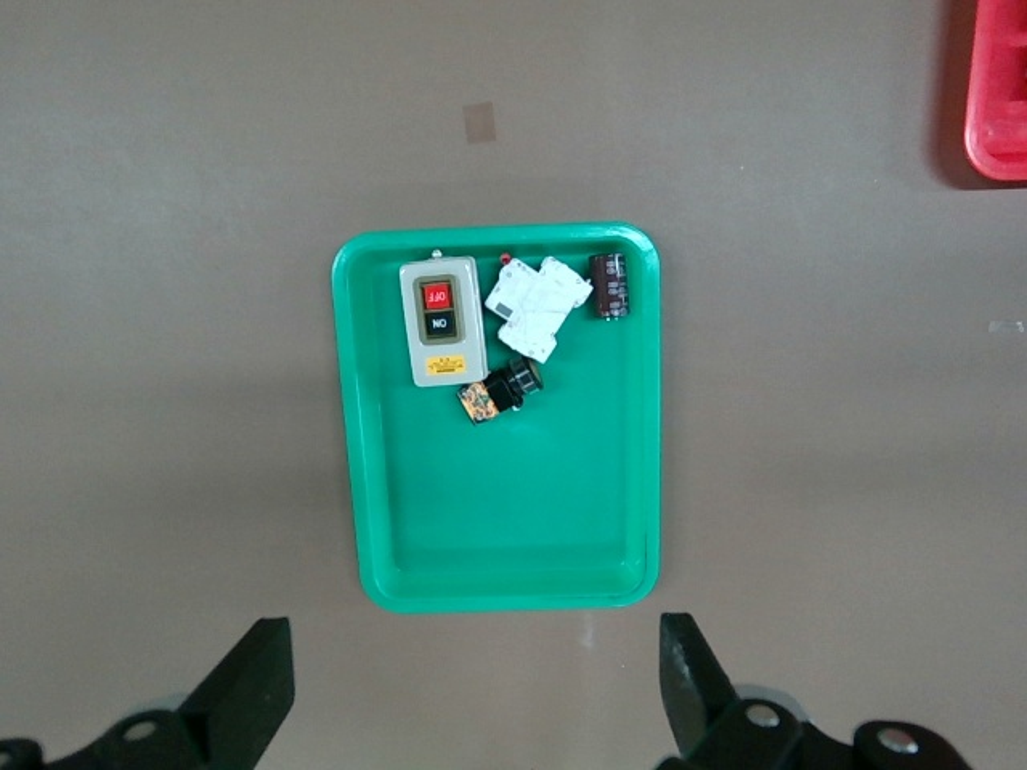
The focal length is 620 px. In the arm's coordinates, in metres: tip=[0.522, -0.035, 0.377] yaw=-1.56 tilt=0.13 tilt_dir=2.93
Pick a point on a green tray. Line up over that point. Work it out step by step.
Green tray: pixel (525, 509)
Where the gripper would land: (518, 376)
Gap right in the picture ≈ 0.004 m
Gap up in the picture ≈ -0.128 m
Picture right, in the arm's axes = (cos(yaw), sin(yaw)) = (cos(-1.56), sin(-1.56)) = (0.011, -1.000)
Picture up, in the arm's axes = (-sin(yaw), cos(yaw)) = (1.000, 0.011)
Move = gap right · picture right + gap up · picture up = 0.004 · (0.011, -1.000) + (-0.128) · (1.000, 0.011) = (-0.128, -0.005) m
Target = tip + move = (0.522, -0.035) + (-0.128, -0.005) = (0.394, -0.040) m
Length of the move = √((-0.128)² + (-0.005)²) = 0.128 m
Lined up to begin with (within 0.02 m)? 0.128 ≥ 0.02, so no
